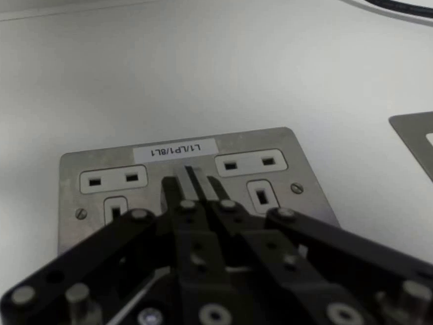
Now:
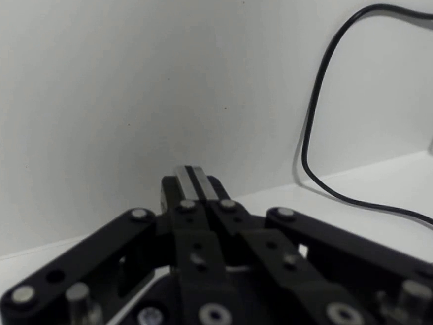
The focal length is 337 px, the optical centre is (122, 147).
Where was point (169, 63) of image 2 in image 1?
out of view
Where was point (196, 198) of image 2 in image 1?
on the gripper
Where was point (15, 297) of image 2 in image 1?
on the gripper
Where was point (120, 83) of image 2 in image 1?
out of view
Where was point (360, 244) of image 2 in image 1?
on the gripper
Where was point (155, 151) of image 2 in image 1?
out of view
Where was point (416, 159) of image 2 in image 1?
out of view
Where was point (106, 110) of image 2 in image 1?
out of view
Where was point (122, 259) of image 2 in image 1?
on the gripper
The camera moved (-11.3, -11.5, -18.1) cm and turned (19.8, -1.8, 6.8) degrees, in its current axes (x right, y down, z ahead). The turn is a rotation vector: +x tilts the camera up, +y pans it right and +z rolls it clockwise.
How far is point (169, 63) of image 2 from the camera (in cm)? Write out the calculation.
Match in image 1: out of view, so can't triangulate
Depth ≈ 38.6 cm
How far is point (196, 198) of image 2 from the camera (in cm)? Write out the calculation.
Match in image 1: it moves with the camera, so can't triangulate
Depth ≈ 13.4 cm
